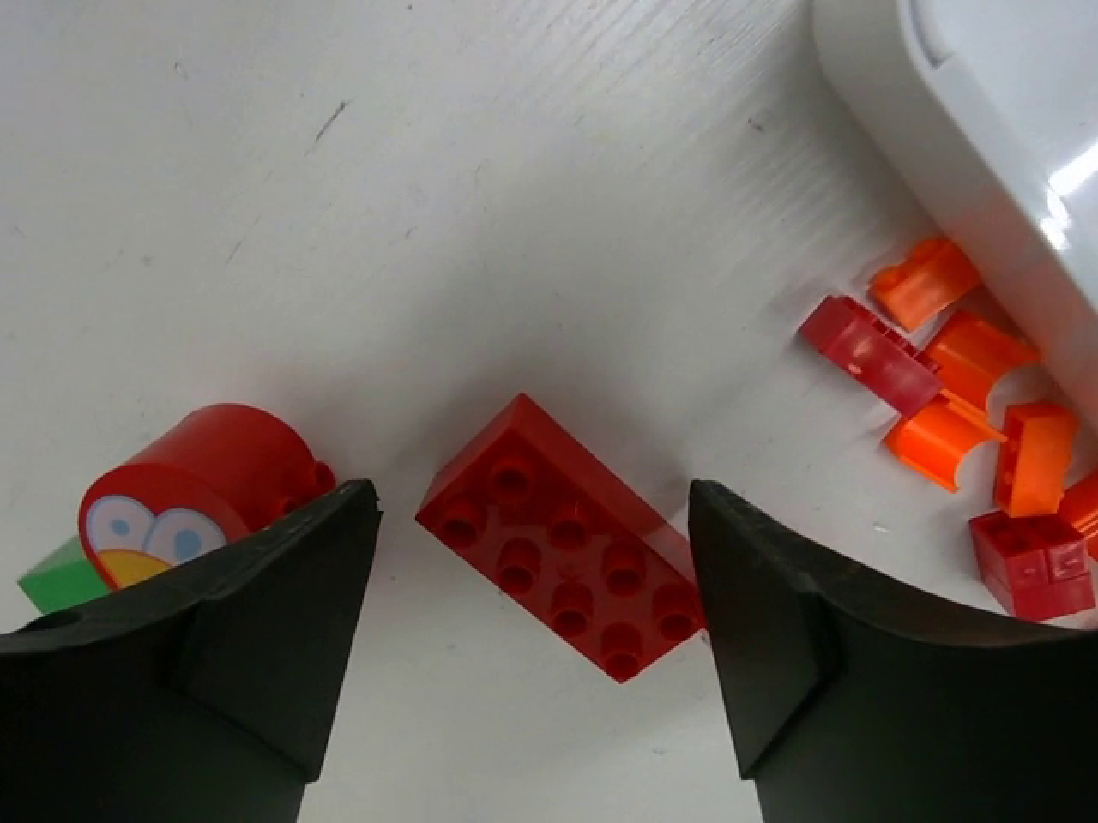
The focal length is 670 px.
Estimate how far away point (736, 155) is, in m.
0.126
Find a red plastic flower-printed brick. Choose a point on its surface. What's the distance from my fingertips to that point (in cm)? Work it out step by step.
Where the fingertips would meet: at (527, 494), depth ~ 14.9 cm
Red plastic flower-printed brick: at (524, 504), depth ~ 13.2 cm
Ahead = object depth - fingertip depth = 13.2 - 14.9 = -1.7 cm
Right of the fingertips ~ 0.0 cm
Down from the fingertips ~ 0.0 cm
Straight-line distance = sqrt(ahead**2 + right**2 + down**2) = sqrt((-1.7)**2 + 0.0**2 + 0.0**2) = 1.7 cm
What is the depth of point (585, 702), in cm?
18.5
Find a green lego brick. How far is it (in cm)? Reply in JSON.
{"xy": [62, 582], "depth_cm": 14.2}
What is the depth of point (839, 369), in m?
0.142
